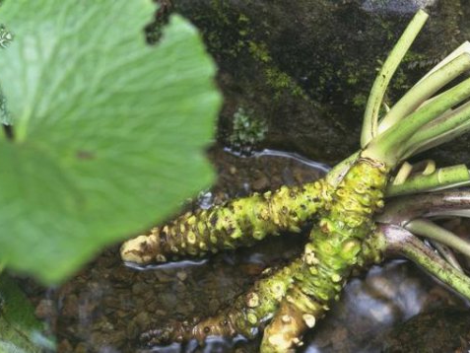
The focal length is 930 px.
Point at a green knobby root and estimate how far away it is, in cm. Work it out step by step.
Position in the image: (263, 218)
Opposite edges: (121, 250), (464, 168)
Size in the image = sqrt((464 - 121)**2 + (250 - 168)**2) = 353 px
Physical size ~ 20.0 cm
Distance from the camera = focal length * physical size / size in the image = 930 * 20.0 / 353 = 52.7 cm
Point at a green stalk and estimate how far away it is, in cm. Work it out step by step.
Position in the image: (387, 76)
Opposite edges: (361, 146), (419, 10)
Size in the image = sqrt((419 - 361)**2 + (146 - 10)**2) = 148 px
Physical size ~ 8.3 cm
Distance from the camera = focal length * physical size / size in the image = 930 * 8.3 / 148 = 52.2 cm
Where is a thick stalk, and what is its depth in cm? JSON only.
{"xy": [445, 204], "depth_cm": 53.3}
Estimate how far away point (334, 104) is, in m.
0.577
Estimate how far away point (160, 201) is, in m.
0.349
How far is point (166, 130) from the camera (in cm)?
36.4
